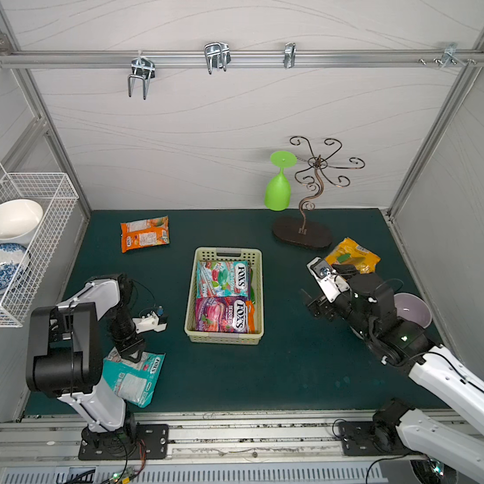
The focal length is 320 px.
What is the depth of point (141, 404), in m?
0.794
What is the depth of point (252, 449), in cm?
74.2
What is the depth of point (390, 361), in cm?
53.8
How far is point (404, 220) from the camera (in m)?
1.249
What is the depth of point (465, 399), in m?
0.465
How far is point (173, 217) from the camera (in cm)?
120.5
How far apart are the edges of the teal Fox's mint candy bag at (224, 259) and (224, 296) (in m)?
0.120
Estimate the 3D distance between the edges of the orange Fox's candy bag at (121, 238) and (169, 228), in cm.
17.4
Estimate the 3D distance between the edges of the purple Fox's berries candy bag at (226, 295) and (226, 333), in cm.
10.8
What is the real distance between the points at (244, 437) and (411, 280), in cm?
72.3
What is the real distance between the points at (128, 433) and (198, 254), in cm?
51.7
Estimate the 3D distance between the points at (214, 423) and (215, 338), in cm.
20.3
